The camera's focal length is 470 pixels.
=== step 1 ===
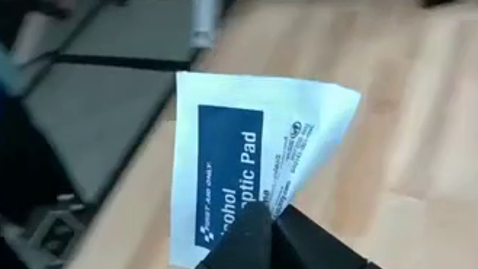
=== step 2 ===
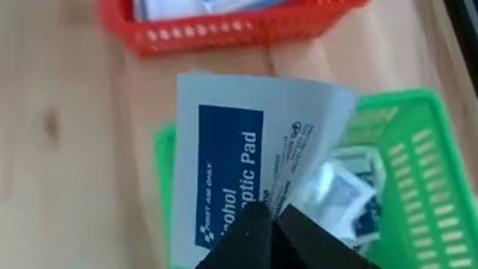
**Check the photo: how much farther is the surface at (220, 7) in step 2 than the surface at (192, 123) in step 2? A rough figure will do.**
Approximately 18 centimeters.

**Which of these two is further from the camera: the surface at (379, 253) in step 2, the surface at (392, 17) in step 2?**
The surface at (392, 17) in step 2.

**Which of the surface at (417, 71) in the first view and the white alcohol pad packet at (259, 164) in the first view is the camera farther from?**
The surface at (417, 71) in the first view.

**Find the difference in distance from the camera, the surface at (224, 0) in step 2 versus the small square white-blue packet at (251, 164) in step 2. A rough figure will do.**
Approximately 18 centimeters.

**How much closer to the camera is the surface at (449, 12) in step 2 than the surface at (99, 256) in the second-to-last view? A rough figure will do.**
14 centimeters.

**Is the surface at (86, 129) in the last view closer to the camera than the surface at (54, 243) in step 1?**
Yes.

